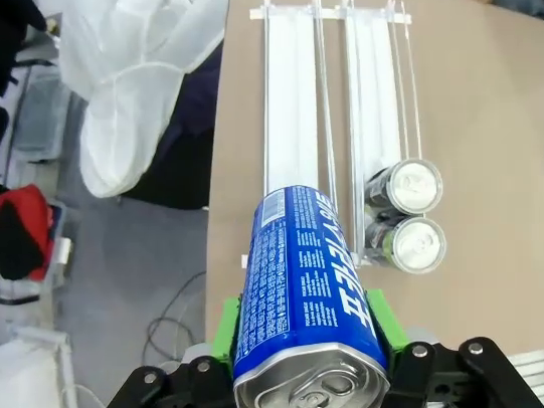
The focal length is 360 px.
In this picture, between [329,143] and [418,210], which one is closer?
[418,210]

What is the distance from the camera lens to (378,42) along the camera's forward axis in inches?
19.38

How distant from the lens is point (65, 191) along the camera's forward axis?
1.46 m

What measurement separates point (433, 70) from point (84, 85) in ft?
3.14

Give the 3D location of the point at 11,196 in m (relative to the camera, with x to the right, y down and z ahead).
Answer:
(-1.044, -0.035, 1.197)

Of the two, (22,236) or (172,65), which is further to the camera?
(22,236)

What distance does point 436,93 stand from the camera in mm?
485

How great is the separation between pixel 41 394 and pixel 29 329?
330 millimetres

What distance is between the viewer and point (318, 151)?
0.48 m

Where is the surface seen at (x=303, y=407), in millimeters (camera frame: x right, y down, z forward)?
(9, 64, 102)

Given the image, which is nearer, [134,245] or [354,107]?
[354,107]

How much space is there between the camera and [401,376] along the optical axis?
8.6 centimetres

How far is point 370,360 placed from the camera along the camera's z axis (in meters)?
0.10

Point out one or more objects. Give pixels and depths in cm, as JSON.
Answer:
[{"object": "dispenser", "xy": [295, 82], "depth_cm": 49.0}, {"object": "blue can", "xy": [305, 302], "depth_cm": 11.3}, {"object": "white plastic bag", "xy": [140, 62], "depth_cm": 85.8}]

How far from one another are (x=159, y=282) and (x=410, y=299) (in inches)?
45.34

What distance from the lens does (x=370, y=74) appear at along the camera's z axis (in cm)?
48.8

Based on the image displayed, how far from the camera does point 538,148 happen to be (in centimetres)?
47.1

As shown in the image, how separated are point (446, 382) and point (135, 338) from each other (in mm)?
1520
